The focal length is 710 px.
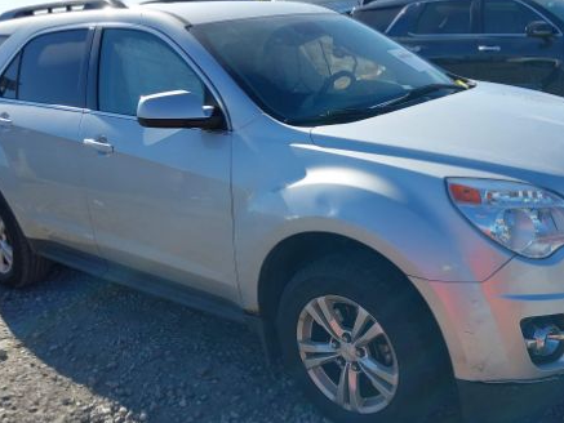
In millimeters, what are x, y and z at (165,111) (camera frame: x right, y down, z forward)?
(-519, -448, 3225)

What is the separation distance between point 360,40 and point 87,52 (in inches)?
61.5

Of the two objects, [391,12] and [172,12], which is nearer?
[172,12]

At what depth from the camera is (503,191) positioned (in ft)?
8.43

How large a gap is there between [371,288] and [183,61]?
61.0 inches

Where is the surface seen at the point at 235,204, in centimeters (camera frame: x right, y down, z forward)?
(-20, -3, 317)

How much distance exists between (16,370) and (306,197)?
219 centimetres

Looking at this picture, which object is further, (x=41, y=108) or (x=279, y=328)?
(x=41, y=108)

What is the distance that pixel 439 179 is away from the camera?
2623mm

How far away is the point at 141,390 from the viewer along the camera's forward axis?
3.68m

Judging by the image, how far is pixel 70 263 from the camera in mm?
4452

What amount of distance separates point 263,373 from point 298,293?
2.79ft

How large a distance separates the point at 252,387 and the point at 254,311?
49 cm

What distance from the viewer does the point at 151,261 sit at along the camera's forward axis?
3.75 m

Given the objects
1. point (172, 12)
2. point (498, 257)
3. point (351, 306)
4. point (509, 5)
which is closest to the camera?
point (498, 257)

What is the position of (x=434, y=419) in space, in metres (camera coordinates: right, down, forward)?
(0.68, 0.93, 3.11)

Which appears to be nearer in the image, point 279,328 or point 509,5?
point 279,328

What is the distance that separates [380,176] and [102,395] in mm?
1943

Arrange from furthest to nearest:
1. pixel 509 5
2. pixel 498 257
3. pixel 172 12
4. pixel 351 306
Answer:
pixel 509 5 > pixel 172 12 > pixel 351 306 > pixel 498 257

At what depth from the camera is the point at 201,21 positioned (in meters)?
3.71

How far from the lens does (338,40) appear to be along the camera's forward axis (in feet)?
13.0

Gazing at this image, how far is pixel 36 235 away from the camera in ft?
15.1

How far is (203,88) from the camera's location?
3435 millimetres
